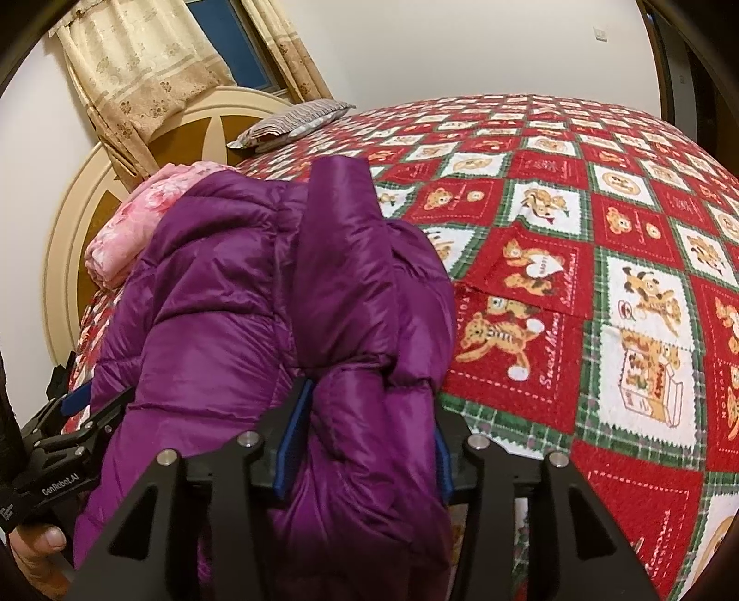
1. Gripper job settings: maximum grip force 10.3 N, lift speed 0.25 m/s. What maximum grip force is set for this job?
The maximum grip force is set to 10.3 N.
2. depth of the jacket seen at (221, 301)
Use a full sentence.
In camera coordinates, the jacket seen at (221, 301) has a depth of 12.8 cm.
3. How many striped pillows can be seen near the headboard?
There is one striped pillow.
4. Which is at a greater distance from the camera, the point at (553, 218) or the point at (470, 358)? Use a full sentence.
As for the point at (553, 218) and the point at (470, 358), the farther away is the point at (553, 218).
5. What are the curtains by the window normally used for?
They are normally used to block light and give privacy.
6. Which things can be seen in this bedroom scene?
A purple puffer garment, a bed with a patterned cover, a pillow, a pink bundle of fabric, a headboard, curtains and a black gripper are in view.
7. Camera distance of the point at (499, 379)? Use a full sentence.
Along the camera's viewing axis, the point at (499, 379) is 12.5 cm out.
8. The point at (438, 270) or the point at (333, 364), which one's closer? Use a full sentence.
In the comparison between the point at (333, 364) and the point at (438, 270), the closer to the camera is the point at (333, 364).
